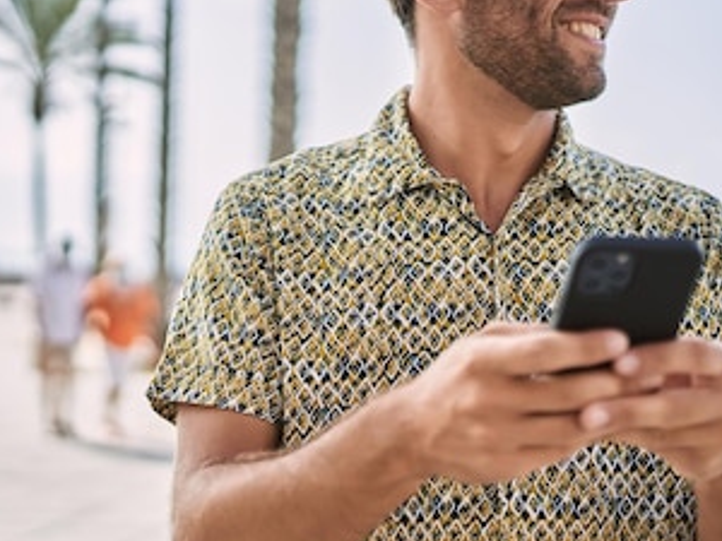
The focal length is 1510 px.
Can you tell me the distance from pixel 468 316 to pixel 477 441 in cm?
57

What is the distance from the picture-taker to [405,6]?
2.26 m

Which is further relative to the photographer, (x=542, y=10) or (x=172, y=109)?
(x=172, y=109)

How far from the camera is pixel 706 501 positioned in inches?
71.7

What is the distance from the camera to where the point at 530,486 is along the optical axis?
189 centimetres

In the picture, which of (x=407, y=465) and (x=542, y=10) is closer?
(x=407, y=465)

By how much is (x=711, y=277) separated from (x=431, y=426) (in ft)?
2.31

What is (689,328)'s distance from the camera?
1927 millimetres

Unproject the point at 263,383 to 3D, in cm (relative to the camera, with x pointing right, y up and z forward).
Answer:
(-12, -14, 190)

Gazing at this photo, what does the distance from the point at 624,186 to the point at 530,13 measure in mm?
283

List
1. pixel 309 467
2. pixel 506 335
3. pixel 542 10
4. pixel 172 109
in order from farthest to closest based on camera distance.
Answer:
pixel 172 109 → pixel 542 10 → pixel 309 467 → pixel 506 335

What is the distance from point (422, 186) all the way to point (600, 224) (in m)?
0.24

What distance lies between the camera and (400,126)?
2.11 metres

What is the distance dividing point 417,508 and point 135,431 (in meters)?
12.8

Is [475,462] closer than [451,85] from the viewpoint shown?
Yes

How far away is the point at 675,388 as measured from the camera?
4.56 feet

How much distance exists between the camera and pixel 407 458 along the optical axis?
1.50m

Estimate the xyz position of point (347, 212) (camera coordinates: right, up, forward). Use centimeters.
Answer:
(-2, 8, 200)

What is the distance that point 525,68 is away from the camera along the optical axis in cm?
198

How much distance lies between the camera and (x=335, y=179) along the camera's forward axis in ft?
6.73

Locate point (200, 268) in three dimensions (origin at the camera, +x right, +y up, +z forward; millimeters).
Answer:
(-213, 3, 2002)

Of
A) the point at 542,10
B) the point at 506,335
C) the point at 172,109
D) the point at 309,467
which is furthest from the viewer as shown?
the point at 172,109

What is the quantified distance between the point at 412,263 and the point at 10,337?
26089 millimetres
